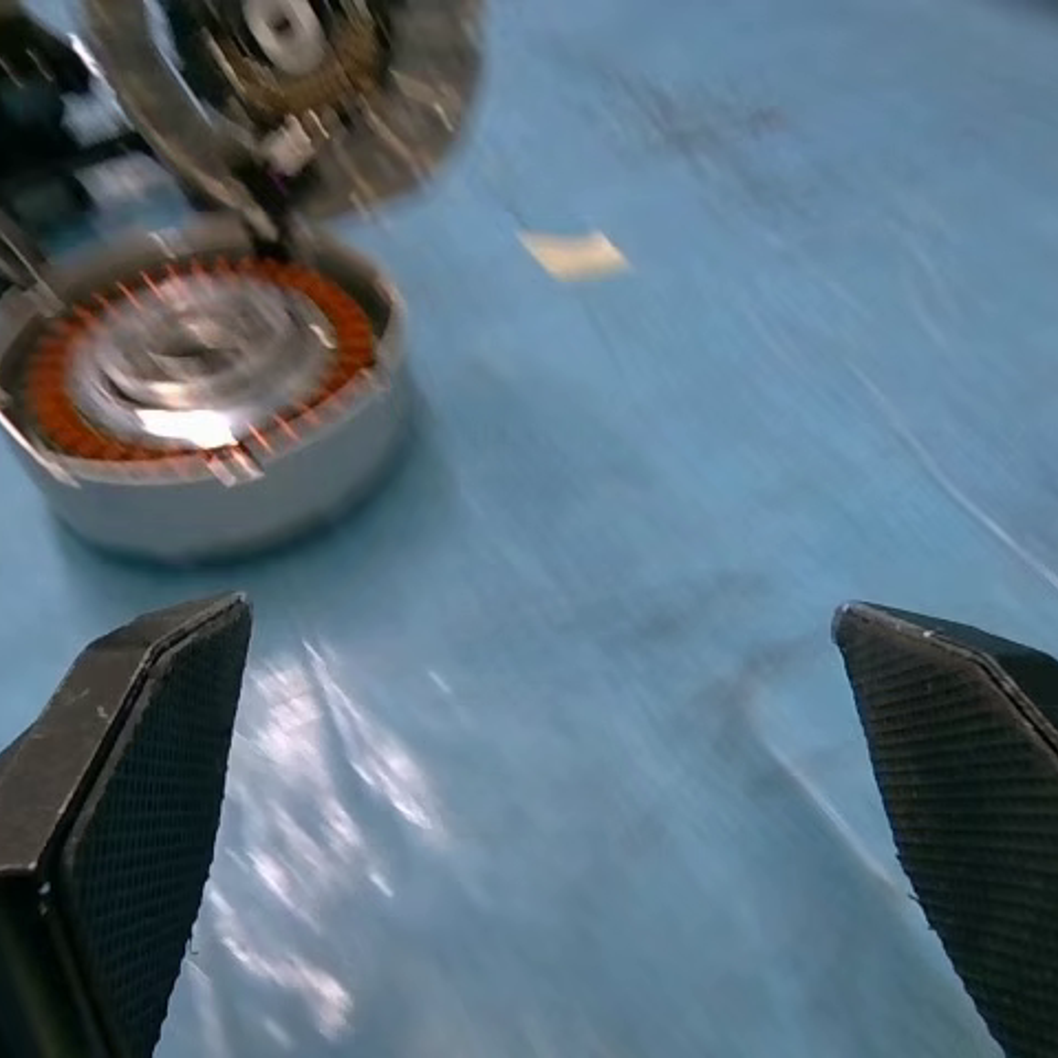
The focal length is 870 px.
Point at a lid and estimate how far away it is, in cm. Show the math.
Pixel: (340, 98)
Edges: (124, 112), (468, 112)
Apparent span = 468 - 124 = 344 px
True span: about 7.7 cm
Distance = focal length * true span / apparent span = 870 * 7.7 / 344 = 19.5 cm
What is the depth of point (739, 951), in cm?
13.3
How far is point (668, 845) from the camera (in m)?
0.144
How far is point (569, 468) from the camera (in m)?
0.204
